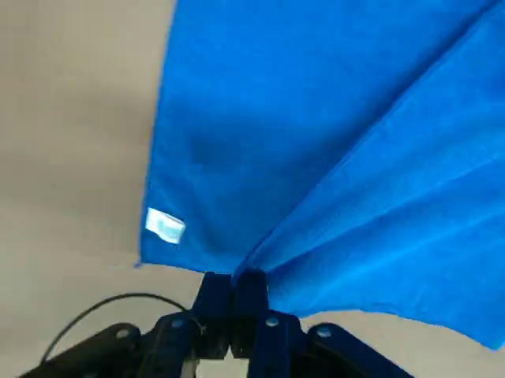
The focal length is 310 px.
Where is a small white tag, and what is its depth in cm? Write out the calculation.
Position in the image: (169, 227)
Edge pixels: (146, 218), (181, 234)
Size in the image = √((181 − 146)² + (234 − 218)²) = 38 px
Actual size ≈ 3.4 cm
Depth = focal length × actual size / size in the image = 310 × 3.4 / 38 = 27.7 cm
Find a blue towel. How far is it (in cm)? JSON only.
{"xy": [328, 147], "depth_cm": 24.3}
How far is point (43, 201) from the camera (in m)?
0.268
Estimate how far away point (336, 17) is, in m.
0.209
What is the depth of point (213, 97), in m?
0.231
